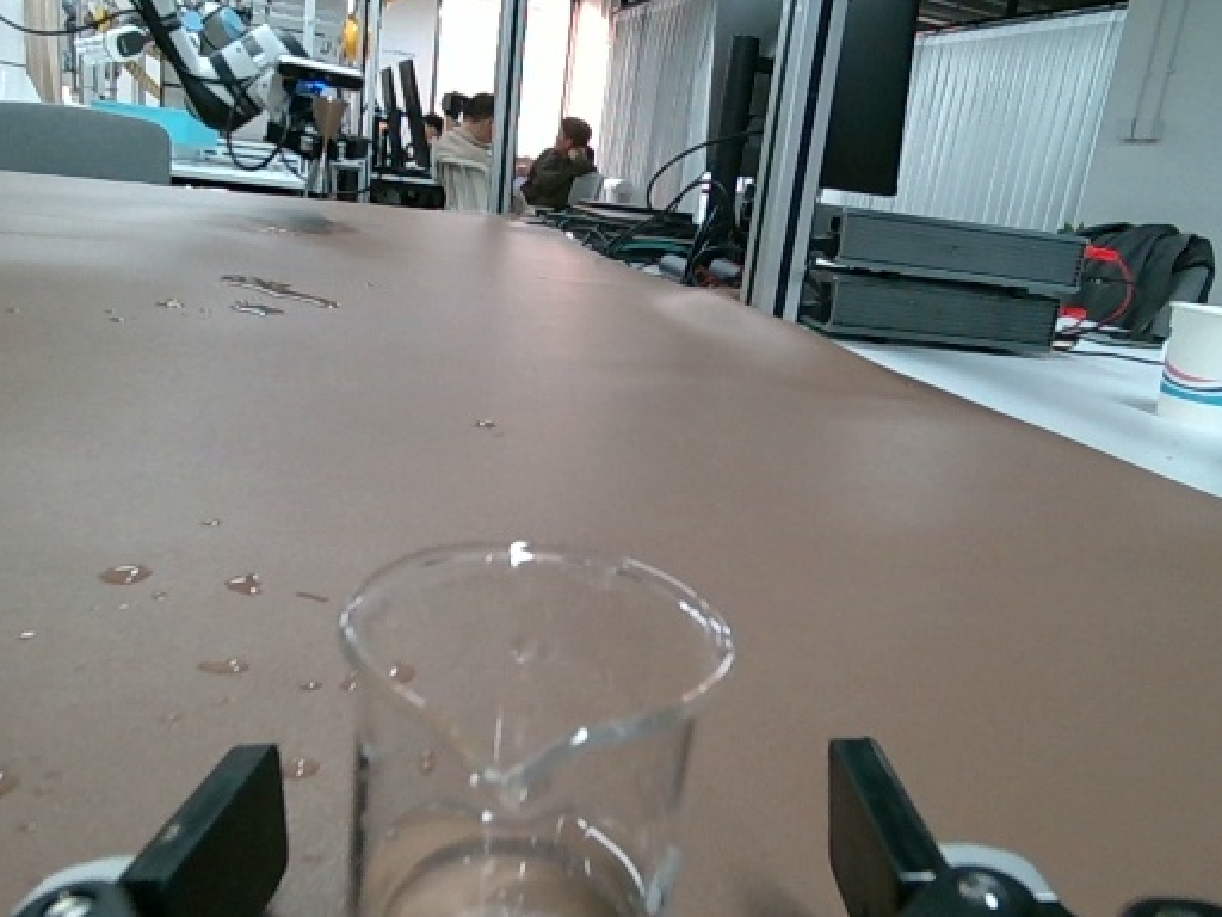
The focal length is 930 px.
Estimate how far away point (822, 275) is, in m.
0.89
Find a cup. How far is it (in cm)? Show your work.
Location: (533, 681)
Edge pixels: (356, 764), (686, 764)
Span in pixels = 686 − 356 = 330 px
Actual span ≈ 6.6 cm
Depth = focal length × actual span / span in pixels = 930 × 6.6 / 330 = 18.6 cm
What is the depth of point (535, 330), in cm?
67.0
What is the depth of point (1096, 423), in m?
0.63
